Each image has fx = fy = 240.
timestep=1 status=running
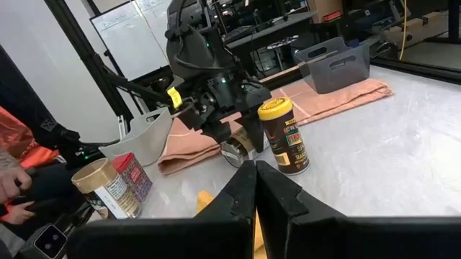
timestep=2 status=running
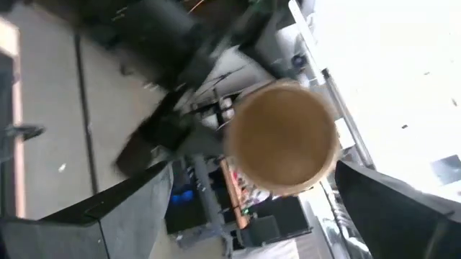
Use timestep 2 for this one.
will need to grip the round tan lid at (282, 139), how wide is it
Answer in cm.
5.8 centimetres

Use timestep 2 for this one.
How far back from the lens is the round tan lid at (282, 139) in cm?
12.6 centimetres

